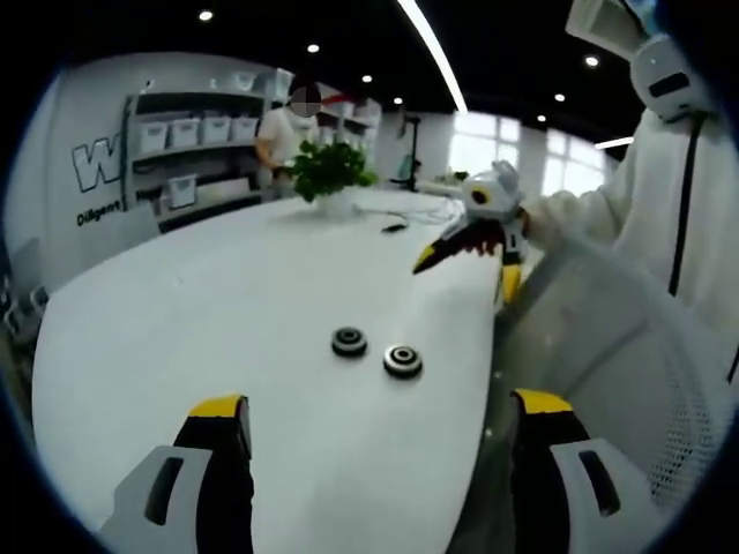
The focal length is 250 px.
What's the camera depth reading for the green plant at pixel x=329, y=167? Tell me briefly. 79.2 centimeters or so.
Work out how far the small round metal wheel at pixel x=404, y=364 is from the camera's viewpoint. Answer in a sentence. The depth is 25.5 centimeters.
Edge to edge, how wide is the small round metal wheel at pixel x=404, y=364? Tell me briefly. Roughly 4.2 centimeters.
